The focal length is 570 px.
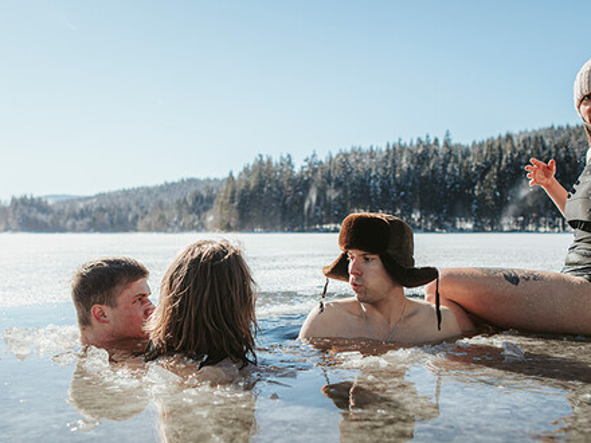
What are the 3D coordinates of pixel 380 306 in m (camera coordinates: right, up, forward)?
(0.55, -0.55, 3.66)

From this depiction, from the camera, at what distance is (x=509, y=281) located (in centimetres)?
372

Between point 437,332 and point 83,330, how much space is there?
2242mm

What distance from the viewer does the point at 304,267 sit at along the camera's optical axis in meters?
10.8

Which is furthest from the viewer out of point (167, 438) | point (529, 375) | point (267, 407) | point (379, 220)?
point (379, 220)

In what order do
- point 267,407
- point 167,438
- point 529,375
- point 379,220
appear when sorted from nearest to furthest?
1. point 167,438
2. point 267,407
3. point 529,375
4. point 379,220

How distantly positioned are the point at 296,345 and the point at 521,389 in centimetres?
156

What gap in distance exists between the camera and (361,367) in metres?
2.79

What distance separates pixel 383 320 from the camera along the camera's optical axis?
3.68 metres

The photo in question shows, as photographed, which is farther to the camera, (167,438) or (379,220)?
(379,220)

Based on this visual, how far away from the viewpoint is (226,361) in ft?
9.31

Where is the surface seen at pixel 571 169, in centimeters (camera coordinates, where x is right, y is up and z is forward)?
(3846, 717, 7791)

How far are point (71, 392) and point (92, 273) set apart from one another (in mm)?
1269

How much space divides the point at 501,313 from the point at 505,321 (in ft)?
0.33

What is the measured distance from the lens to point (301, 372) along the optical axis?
2.73 m

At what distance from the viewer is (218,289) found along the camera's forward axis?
2910 mm

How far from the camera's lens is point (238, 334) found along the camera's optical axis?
2.93m

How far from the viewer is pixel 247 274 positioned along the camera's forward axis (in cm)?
300

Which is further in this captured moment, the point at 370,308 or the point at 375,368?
the point at 370,308

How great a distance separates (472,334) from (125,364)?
2300 millimetres

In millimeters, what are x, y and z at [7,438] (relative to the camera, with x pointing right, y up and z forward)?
(-893, -676, 1822)

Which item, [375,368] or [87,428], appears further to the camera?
[375,368]

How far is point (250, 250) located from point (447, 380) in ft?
60.0
